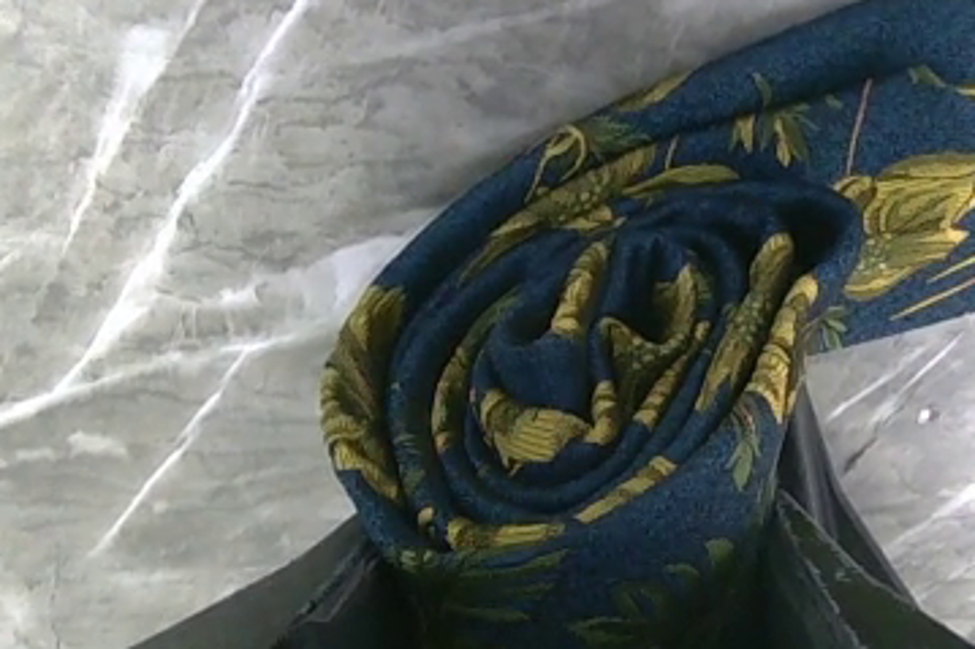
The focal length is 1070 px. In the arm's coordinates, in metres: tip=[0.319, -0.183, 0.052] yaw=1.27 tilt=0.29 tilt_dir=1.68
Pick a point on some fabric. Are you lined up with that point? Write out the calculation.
Fabric: pixel (563, 384)
Spot straight below the gripper: (597, 505)
Offset right in the picture ≈ -0.004 m
Offset up in the picture ≈ 0.027 m
Picture right, in the arm's axes = (cos(yaw), sin(yaw)) = (cos(1.27), sin(1.27)) = (0.296, 0.955)
Picture up, in the arm's axes = (-sin(yaw), cos(yaw)) = (-0.955, 0.296)
Move = offset right × picture right + offset up × picture up = -0.004 × (0.296, 0.955) + 0.027 × (-0.955, 0.296) = (-0.027, 0.004) m
Target = tip + move = (0.319, -0.183) + (-0.027, 0.004) = (0.292, -0.179) m
Length of the move = √((-0.027)² + 0.004²) = 0.027 m
Lined up (within 0.02 m)? 0.027 ≥ 0.02, so no
